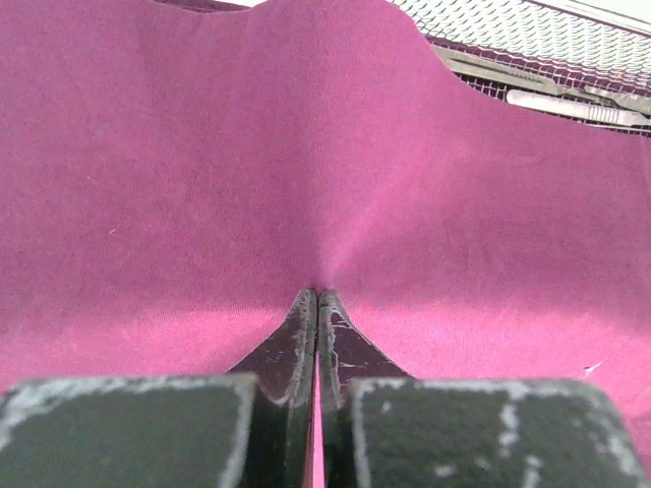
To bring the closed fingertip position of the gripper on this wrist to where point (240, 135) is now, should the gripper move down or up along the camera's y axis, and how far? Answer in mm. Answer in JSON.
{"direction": "up", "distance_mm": 63}

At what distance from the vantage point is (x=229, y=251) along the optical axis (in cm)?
18.6

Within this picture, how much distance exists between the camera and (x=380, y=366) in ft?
0.274

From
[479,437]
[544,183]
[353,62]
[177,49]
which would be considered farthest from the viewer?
[544,183]

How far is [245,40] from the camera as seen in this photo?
17.3 centimetres

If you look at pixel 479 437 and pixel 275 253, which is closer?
pixel 479 437

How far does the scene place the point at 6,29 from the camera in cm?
17.4

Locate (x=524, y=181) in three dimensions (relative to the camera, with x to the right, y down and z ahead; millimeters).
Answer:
(98, -31, 215)

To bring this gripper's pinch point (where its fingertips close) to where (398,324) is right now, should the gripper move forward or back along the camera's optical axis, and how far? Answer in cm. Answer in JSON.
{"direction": "forward", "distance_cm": 4.1}

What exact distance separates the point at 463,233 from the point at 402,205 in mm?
37

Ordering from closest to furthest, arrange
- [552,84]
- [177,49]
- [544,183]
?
[177,49]
[544,183]
[552,84]

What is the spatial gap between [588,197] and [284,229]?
0.160m

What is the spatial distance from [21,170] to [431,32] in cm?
20.2

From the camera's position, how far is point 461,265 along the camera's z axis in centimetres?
19.8

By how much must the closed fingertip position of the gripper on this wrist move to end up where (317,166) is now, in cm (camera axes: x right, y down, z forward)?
(-0.1, -4.8, 1.5)

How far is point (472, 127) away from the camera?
197mm

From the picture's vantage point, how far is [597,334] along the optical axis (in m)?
0.218

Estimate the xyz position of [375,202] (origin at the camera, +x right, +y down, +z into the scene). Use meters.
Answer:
(0.020, -0.016, 0.174)

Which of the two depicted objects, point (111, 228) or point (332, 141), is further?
point (111, 228)

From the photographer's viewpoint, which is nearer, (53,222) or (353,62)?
(353,62)

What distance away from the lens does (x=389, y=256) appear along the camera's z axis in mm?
184

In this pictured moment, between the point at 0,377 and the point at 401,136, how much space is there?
19.6cm

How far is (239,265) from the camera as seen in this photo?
185 millimetres

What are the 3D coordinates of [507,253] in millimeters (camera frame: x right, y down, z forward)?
(86, 5, 206)

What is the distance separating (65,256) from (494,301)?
190 millimetres

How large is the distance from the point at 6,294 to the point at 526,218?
0.236 meters

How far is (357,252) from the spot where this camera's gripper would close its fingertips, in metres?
0.035
